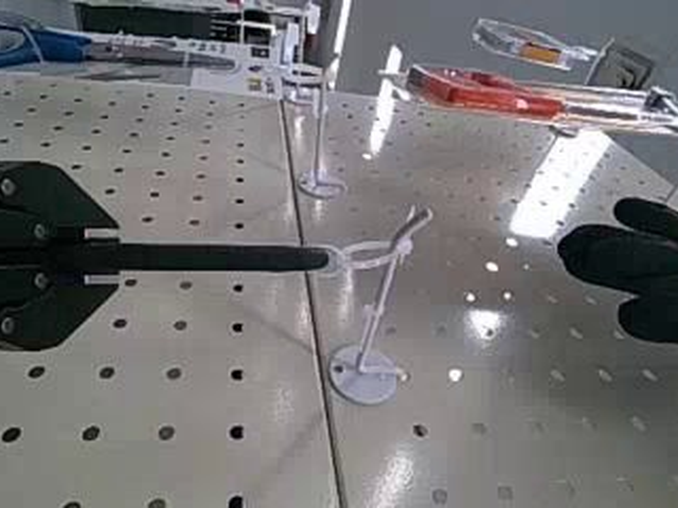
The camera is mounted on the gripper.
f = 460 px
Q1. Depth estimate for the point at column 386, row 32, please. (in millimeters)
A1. About 3431 mm from the camera.

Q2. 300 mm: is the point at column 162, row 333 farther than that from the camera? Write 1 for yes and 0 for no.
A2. 0

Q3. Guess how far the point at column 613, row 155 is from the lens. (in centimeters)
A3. It's about 53 cm away.

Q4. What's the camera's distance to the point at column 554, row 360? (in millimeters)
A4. About 261 mm from the camera.

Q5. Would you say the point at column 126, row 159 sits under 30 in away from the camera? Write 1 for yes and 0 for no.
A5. 1

